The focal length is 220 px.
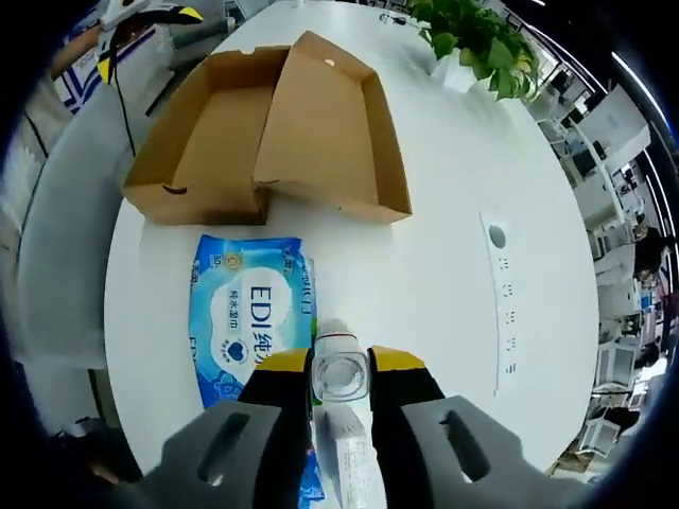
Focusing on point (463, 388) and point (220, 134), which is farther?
point (220, 134)

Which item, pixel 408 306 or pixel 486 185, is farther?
pixel 486 185

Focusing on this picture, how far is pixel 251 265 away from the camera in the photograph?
190 millimetres

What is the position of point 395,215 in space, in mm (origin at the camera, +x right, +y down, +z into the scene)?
(56, -36, 225)

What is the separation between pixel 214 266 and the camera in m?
0.183

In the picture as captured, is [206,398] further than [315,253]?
No

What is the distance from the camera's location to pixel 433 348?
230 mm

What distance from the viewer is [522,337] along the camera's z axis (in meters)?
0.249

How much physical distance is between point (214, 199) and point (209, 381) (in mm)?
164

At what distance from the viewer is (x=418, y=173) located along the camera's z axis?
30.0 centimetres

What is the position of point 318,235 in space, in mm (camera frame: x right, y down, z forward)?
(-25, -17, 249)

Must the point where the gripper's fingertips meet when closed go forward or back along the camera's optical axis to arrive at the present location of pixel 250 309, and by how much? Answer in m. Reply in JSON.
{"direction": "forward", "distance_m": 0.049}

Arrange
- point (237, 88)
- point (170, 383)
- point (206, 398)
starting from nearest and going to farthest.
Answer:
1. point (206, 398)
2. point (170, 383)
3. point (237, 88)

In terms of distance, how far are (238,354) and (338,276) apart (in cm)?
13.1

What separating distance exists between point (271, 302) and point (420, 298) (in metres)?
0.166

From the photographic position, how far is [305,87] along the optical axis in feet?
0.750

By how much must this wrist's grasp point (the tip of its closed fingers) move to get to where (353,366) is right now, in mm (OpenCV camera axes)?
(-5, -1, -33)

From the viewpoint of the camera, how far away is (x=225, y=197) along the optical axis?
176 mm

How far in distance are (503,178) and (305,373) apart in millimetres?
467

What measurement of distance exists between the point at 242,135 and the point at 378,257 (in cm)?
25.8

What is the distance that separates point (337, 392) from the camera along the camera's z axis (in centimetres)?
8.8

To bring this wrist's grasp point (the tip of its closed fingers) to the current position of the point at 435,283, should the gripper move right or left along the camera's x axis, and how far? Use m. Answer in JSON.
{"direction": "right", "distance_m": 0.104}

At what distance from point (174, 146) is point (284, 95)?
0.173 meters

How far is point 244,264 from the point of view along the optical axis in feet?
0.618

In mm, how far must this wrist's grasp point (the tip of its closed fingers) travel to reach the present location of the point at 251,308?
101

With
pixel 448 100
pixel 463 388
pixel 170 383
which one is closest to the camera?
pixel 170 383

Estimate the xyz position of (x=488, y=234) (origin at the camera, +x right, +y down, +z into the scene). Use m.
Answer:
(0.227, -0.024, 0.290)
